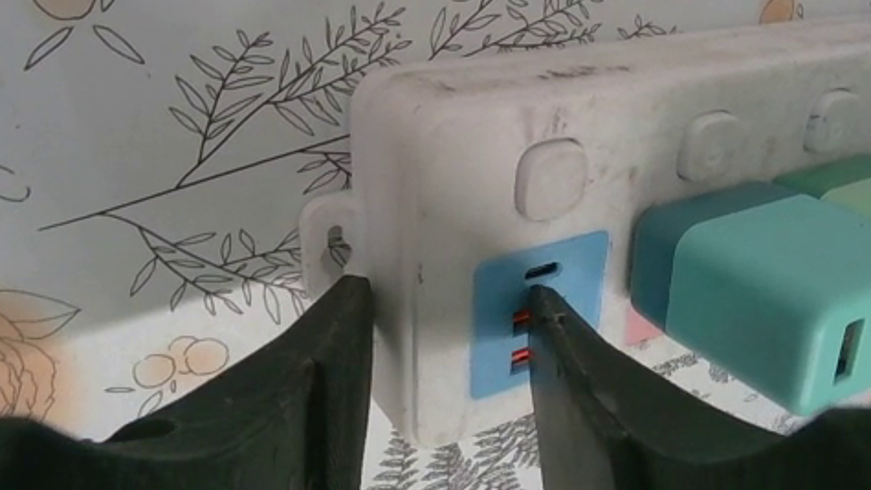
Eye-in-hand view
The gap from the gripper tips to the power strip is around 1.3 inches.
